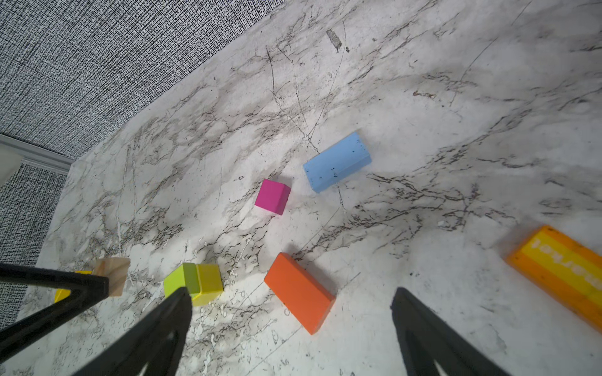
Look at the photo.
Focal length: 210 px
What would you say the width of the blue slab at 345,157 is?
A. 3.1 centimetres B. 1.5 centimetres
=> A
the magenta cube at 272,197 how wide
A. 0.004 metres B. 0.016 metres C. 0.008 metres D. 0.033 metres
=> D
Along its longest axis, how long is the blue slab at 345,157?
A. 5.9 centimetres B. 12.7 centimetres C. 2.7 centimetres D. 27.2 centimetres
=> A
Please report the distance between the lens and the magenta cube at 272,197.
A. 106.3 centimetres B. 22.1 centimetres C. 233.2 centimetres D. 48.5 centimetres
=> B
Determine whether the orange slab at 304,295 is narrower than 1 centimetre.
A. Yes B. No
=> B
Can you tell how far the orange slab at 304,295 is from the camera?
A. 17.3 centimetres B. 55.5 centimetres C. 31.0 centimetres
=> A
